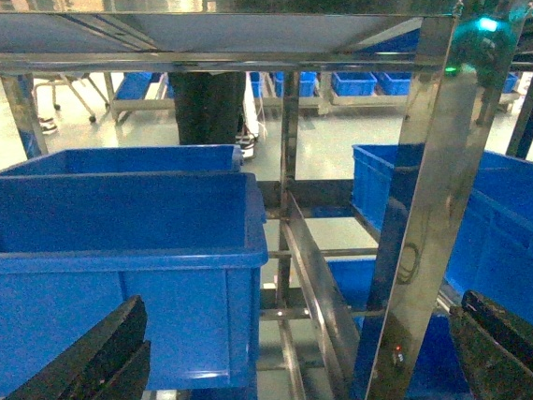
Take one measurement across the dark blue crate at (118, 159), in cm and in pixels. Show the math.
Actual size ≈ 48.0 cm
Edges: (22, 162), (241, 157)
Apparent size = √((241 - 22)² + (162 - 157)²) = 219 px
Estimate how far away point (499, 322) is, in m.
0.09
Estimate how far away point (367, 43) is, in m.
0.37
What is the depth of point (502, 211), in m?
0.46
